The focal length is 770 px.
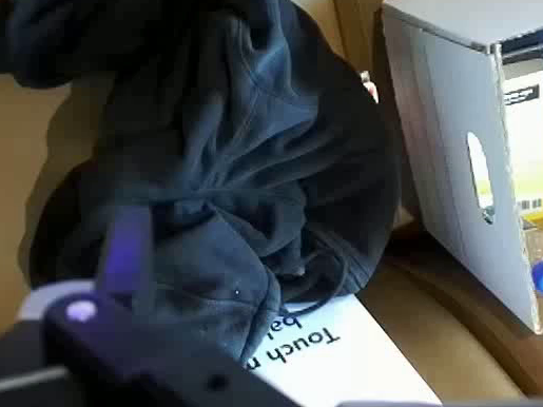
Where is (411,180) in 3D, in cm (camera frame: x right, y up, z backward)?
(18.0, 3.0, -101.5)

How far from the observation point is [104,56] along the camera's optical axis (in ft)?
2.597

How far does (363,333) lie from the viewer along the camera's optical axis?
0.833 metres

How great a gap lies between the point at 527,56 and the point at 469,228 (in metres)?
0.198

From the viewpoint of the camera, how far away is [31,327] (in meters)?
0.117

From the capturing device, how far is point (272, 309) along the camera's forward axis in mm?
833

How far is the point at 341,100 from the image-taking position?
80.7cm

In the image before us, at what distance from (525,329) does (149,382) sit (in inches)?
32.65

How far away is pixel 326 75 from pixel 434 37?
4.68 inches

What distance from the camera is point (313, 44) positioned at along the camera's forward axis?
78.6 cm

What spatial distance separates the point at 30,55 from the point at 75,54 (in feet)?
0.151

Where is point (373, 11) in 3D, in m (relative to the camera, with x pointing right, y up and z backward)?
(0.124, 0.236, -0.947)

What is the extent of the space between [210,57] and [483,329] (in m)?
0.430

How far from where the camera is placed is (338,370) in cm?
79.5

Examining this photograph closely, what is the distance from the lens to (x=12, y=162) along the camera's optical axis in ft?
2.802

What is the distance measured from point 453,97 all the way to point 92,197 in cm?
38.2

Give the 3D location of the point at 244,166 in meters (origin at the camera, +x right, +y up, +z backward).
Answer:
(-0.029, 0.040, -0.809)

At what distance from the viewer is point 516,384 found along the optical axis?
80.2cm
